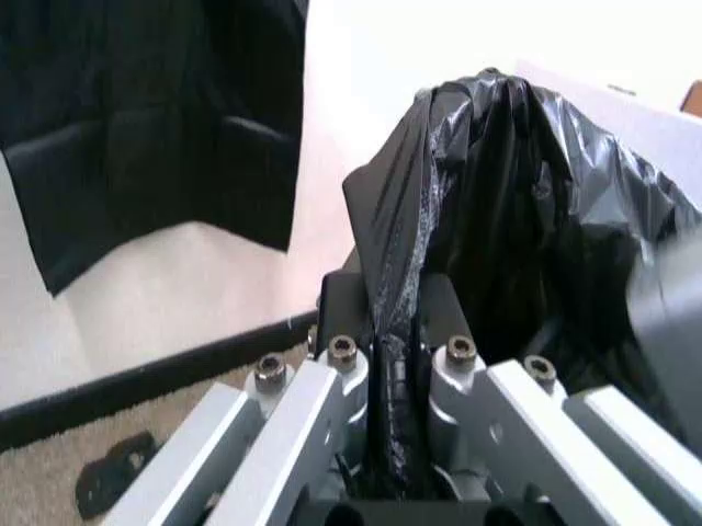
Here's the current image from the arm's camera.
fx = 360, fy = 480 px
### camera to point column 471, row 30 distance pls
Around 576mm.

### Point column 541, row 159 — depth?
Around 143mm.

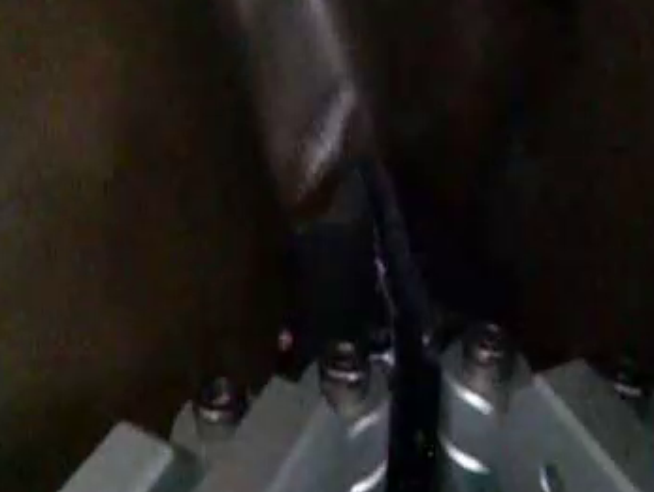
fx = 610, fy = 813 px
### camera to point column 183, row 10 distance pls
Around 153mm.

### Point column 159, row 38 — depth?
Around 152mm.

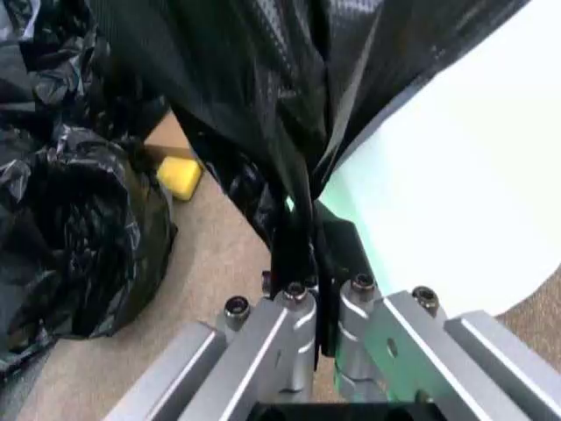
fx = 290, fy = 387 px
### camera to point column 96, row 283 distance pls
Around 531mm.

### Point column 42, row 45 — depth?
Around 584mm.

